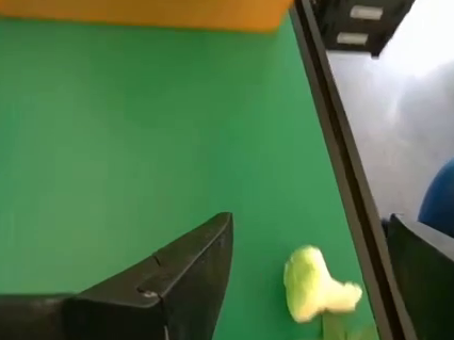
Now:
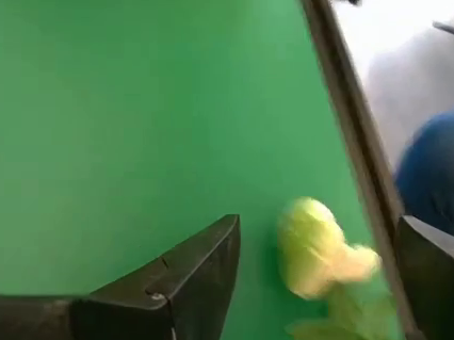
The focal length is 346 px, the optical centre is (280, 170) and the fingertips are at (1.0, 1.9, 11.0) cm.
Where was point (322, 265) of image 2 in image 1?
[315, 297]
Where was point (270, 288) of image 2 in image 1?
[277, 316]
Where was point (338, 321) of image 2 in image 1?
out of view
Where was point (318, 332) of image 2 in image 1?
out of view
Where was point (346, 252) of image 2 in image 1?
[337, 288]
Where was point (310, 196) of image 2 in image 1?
[311, 244]
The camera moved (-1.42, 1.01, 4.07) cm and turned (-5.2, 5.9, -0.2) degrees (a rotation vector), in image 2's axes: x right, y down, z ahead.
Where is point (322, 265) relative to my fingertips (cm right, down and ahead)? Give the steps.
Match in image 1: (315, 297)
Lens distortion: small
Without the rotation = (315, 297) rotated by (5.2, -5.9, 0.2) degrees = (278, 262)
Parallax in x = 278 - 322 = -44 px
Pixels from centre = 278 - 280 = -2 px
Depth = (focal length * move right - pixels from centre * move ahead) / parallax = (346 * (-1.42) - (-2) * 4.07) / (-44) = (-491.32 - (-8.14)) / (-44) = -483.18 / (-44) = 11.0 cm
Right of the camera = (x - centre x) * depth / focal length = (322 - 280) * 11.0 / 346 = 1.3 cm
Down from the camera = (y - centre y) * depth / focal length = (265 - 170) * 11.0 / 346 = 3.0 cm
Offset = (right, down, depth) - fingertips = (1.3, 3.0, 11.0) - (1.0, 1.9, 11.0) = (0.3, 1.1, 0.0) cm
Would closing now pinch that exact spot? maybe
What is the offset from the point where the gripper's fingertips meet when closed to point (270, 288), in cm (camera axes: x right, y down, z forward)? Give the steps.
Match in image 1: (277, 316)
Lens distortion: small
Without the rotation = (277, 316) rotated by (5.2, -5.9, 0.2) degrees = (241, 281)
Parallax in x = 241 - 270 = -29 px
Pixels from centre = 241 - 280 = -39 px
Depth = (focal length * move right - pixels from centre * move ahead) / parallax = (346 * (-1.42) - (-39) * 4.07) / (-29) = (-491.32 - (-158.73)) / (-29) = -332.59 / (-29) = 11.5 cm
Right of the camera = (x - centre x) * depth / focal length = (270 - 280) * 11.5 / 346 = -0.3 cm
Down from the camera = (y - centre y) * depth / focal length = (288 - 170) * 11.5 / 346 = 3.9 cm
Offset = (right, down, depth) - fingertips = (-0.3, 3.9, 11.5) - (1.0, 1.9, 11.0) = (-1.3, 2.0, 0.5) cm
Would closing now pinch that exact spot? no
